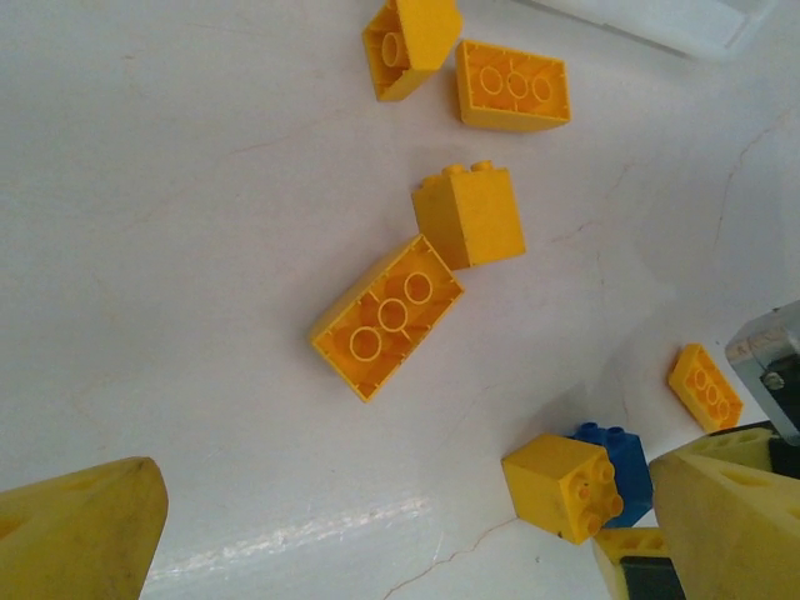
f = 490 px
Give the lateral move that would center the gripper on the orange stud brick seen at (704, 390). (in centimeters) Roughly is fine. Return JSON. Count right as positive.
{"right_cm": 19}
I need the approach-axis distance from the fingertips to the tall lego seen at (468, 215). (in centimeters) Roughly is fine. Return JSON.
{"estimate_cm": 13}
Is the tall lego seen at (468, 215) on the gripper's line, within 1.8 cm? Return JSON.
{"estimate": false}
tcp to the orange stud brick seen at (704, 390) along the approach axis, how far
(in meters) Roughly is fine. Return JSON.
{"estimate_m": 0.19}
